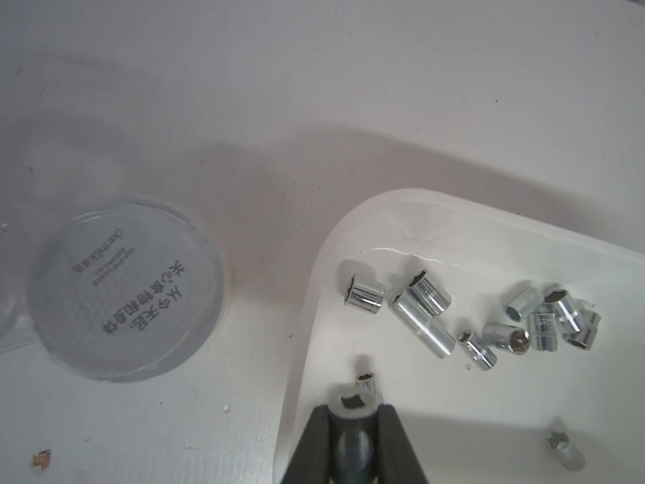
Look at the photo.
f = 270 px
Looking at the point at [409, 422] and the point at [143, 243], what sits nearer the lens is the point at [143, 243].
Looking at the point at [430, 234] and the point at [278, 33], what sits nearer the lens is the point at [430, 234].
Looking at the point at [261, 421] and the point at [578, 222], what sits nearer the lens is the point at [261, 421].
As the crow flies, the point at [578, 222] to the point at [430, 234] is 15.6cm.
